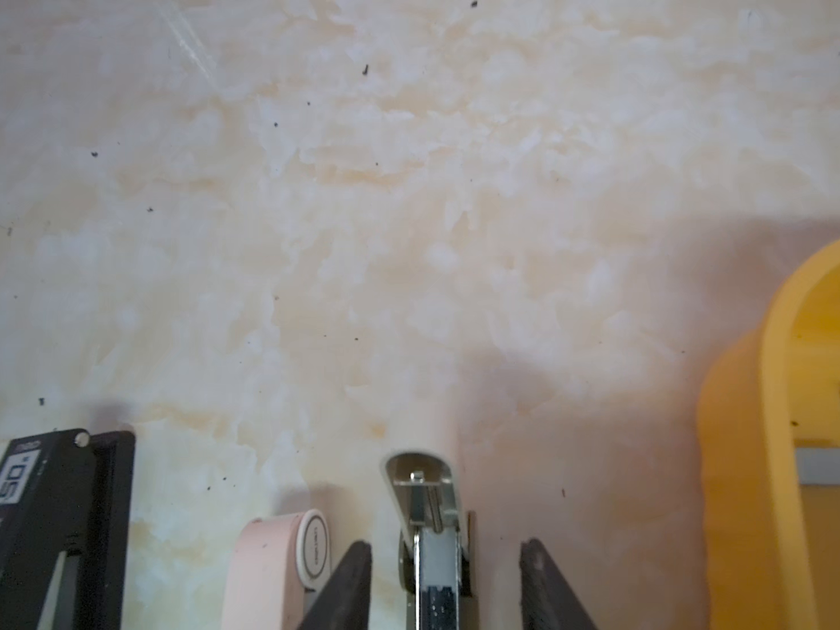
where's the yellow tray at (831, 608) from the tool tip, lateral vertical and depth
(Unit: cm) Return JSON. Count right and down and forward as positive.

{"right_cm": 13.6, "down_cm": 4.8, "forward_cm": 1.7}

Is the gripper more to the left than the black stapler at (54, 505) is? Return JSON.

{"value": false}

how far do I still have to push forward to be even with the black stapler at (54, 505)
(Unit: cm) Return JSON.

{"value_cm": 4.9}

